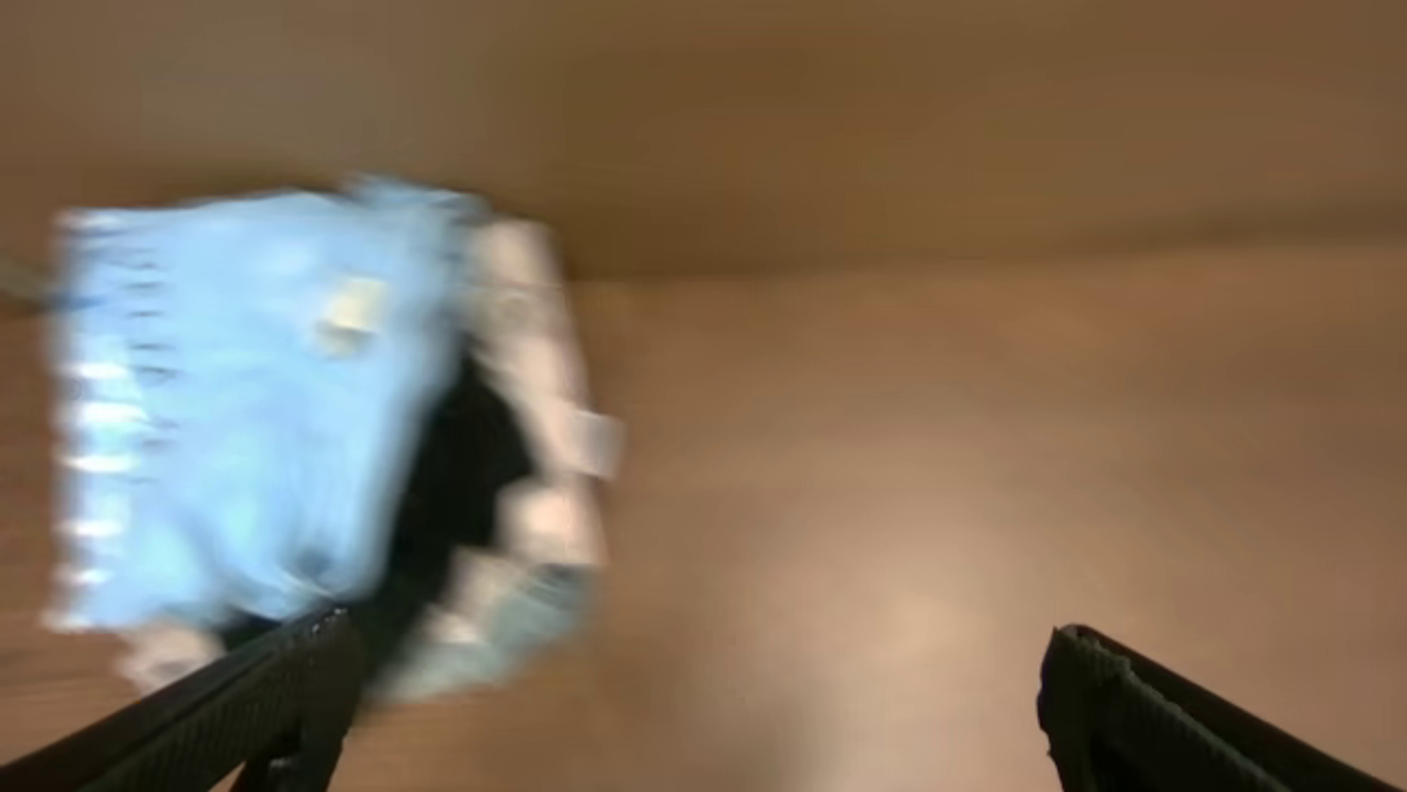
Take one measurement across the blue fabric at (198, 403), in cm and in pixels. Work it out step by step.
True span ~ 18.4 cm
Endpoints: (67, 405), (432, 402)
Apparent span = sqrt((432 - 67)**2 + (405 - 402)**2) = 365 px
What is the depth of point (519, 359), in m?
0.417
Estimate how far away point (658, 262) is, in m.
0.517
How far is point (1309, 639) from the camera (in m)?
0.411
